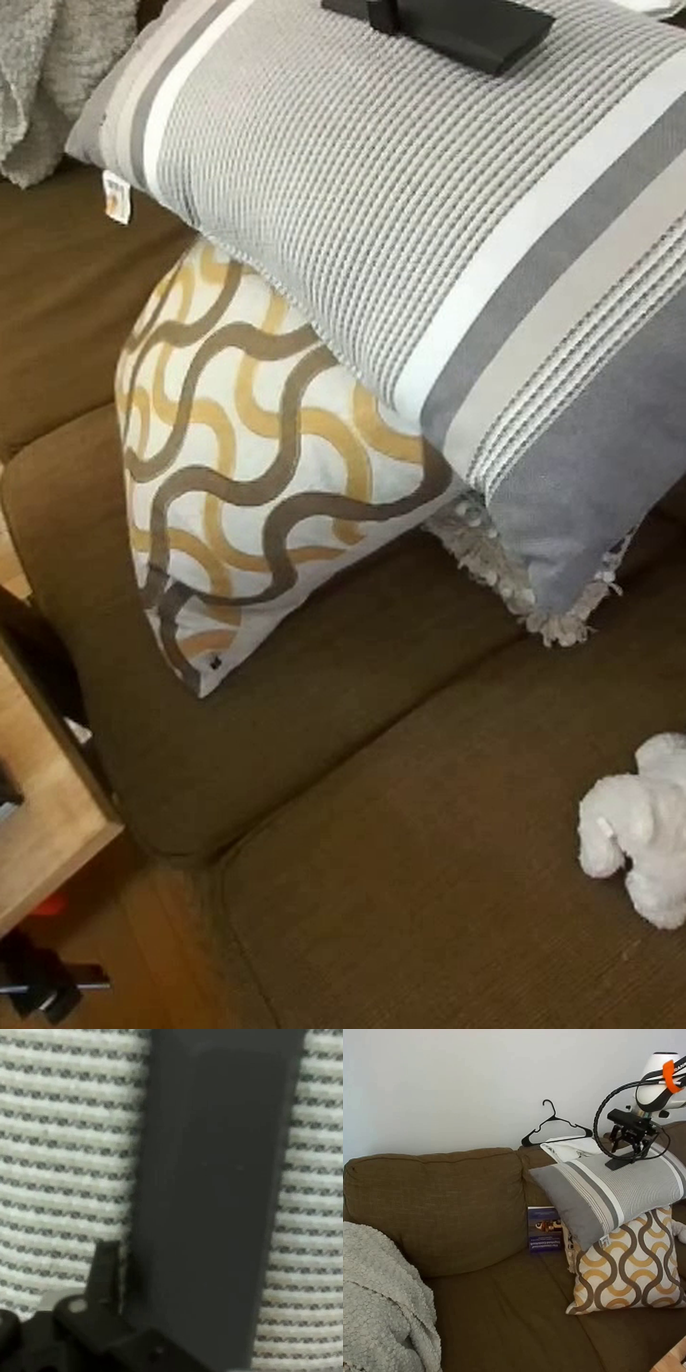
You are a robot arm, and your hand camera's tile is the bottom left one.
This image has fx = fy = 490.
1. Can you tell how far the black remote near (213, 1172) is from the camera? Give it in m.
around 0.145 metres
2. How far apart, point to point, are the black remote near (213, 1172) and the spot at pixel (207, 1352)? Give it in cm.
around 6.3 centimetres
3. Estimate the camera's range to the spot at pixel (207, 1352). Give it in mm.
around 165 millimetres
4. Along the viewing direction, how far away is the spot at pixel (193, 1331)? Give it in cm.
around 16.2 centimetres
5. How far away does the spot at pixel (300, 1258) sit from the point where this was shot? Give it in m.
around 0.175 metres
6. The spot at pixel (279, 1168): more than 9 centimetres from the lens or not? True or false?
true
